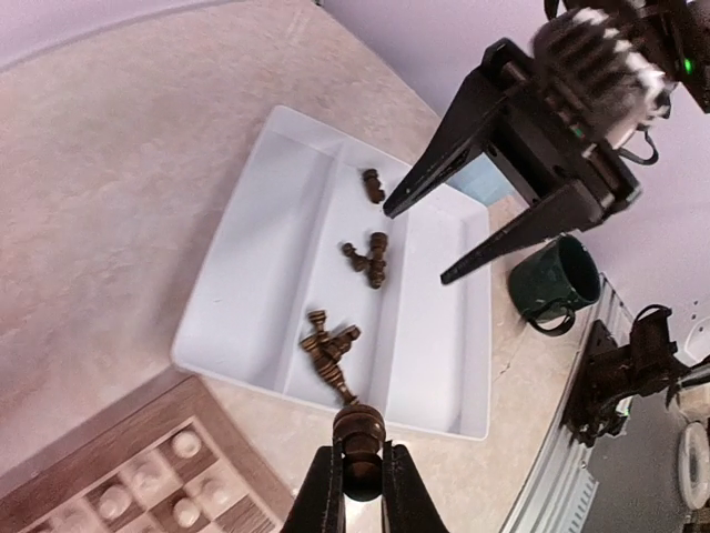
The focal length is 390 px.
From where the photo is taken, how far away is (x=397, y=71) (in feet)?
2.025

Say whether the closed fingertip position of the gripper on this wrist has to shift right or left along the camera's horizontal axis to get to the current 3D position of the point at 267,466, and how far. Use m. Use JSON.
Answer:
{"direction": "left", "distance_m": 0.060}

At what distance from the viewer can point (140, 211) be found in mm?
291

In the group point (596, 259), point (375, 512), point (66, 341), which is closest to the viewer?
point (66, 341)

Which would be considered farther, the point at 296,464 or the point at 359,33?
the point at 359,33

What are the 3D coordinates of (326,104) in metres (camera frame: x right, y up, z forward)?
(-0.036, 0.198, 0.451)

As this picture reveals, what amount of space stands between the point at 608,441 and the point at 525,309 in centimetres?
24.4

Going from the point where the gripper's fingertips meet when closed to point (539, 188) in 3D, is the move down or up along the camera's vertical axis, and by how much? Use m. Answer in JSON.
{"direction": "up", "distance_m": 0.090}

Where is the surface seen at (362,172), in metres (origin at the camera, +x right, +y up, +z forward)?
(0.006, 0.103, 0.420)

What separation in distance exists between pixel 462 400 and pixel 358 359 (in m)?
0.115

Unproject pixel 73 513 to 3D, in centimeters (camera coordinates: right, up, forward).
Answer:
(-17.2, -15.0, 16.1)

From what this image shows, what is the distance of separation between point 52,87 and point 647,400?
945 millimetres

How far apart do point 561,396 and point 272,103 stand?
1.618 feet

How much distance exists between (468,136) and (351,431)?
12.9 cm

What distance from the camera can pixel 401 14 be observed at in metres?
0.557

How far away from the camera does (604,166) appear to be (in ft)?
0.480

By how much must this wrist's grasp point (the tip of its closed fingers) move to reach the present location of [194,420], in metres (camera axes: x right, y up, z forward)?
(-0.106, -0.048, 0.132)

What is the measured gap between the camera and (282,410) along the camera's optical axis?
0.280 metres

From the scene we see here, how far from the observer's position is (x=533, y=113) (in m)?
0.149

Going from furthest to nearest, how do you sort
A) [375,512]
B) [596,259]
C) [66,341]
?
[596,259]
[375,512]
[66,341]

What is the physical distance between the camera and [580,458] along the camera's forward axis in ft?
1.297

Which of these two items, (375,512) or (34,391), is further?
(375,512)

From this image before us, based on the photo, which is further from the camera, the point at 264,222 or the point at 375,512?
the point at 264,222

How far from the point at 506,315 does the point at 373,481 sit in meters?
0.392

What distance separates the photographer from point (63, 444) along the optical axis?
194 mm

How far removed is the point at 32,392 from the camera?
0.647 feet

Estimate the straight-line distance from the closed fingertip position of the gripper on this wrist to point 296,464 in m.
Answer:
0.202
